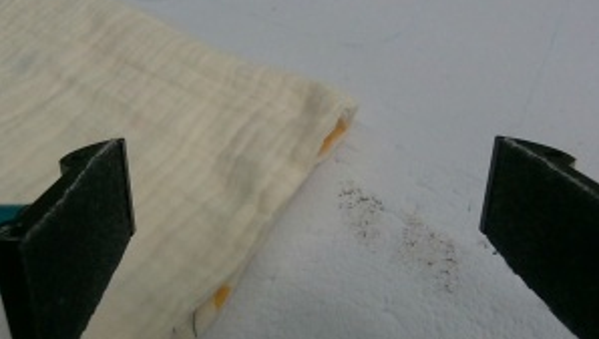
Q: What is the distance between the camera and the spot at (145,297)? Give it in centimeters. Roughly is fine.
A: The spot at (145,297) sits about 15 centimeters away.
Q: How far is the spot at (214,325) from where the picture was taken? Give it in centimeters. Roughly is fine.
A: The camera is 14 centimeters from the spot at (214,325).
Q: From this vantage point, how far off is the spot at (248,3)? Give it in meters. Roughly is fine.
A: I'd say 0.26 meters.
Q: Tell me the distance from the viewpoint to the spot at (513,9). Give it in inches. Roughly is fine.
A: It's roughly 10 inches from the lens.
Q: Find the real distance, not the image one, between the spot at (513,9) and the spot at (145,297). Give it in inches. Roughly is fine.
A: Roughly 10 inches.
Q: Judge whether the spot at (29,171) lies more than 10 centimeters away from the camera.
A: Yes.
